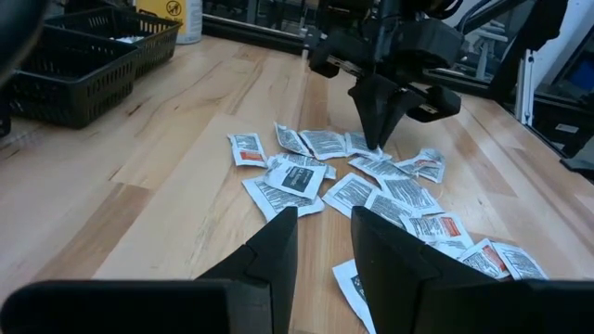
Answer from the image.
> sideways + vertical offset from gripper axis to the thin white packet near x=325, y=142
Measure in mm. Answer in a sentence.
It's 18 mm to the right and 31 mm down in the gripper's frame.
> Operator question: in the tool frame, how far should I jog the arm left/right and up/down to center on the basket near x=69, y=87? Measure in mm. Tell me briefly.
Shift 196 mm to the left and 36 mm up.
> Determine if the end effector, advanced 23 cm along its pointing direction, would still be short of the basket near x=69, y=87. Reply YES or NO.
NO
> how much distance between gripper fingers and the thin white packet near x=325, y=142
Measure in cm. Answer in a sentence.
The distance from the fingertips to the thin white packet near x=325, y=142 is 23.5 cm.
